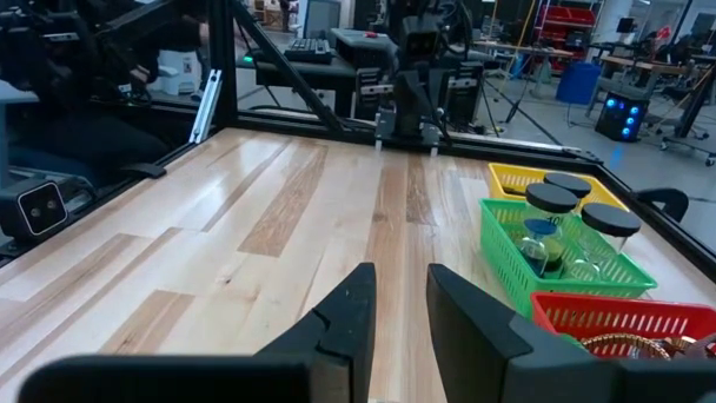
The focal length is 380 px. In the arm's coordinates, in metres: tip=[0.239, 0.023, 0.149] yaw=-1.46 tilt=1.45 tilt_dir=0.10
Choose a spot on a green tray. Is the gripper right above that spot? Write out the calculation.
Green tray: at (628, 283)
Where the gripper would land: below the image
Offset right in the image ≈ 0.223 m
Offset up in the image ≈ 0.168 m
Image right, in the arm's axes = (cos(yaw), sin(yaw)) = (cos(-1.46), sin(-1.46)) = (0.111, -0.994)
Image up, in the arm's axes = (-sin(yaw), cos(yaw)) = (0.994, 0.111)
Move = offset right × image right + offset up × image up = 0.223 × (0.111, -0.994) + 0.168 × (0.994, 0.111) = (0.192, -0.203) m
Target = tip + move = (0.239, 0.023) + (0.192, -0.203) = (0.431, -0.180) m
Distance to move = √(0.192² + (-0.203)²) = 0.279 m
Lined up (within 0.02 m)? 0.279 ≥ 0.02, so no
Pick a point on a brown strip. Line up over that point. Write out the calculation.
Brown strip: at (266, 240)
Where the gripper would land: below the image
Offset right in the image ≈ -0.102 m
Offset up in the image ≈ 0.276 m
Image right, in the arm's axes = (cos(yaw), sin(yaw)) = (cos(-1.46), sin(-1.46)) = (0.111, -0.994)
Image up, in the arm's axes = (-sin(yaw), cos(yaw)) = (0.994, 0.111)
Move = offset right × image right + offset up × image up = -0.102 × (0.111, -0.994) + 0.276 × (0.994, 0.111) = (0.263, 0.132) m
Target = tip + move = (0.239, 0.023) + (0.263, 0.132) = (0.502, 0.155) m
Distance to move = √(0.263² + 0.132²) = 0.294 m
Lined up already (within 0.02 m)? 0.294 ≥ 0.02, so no
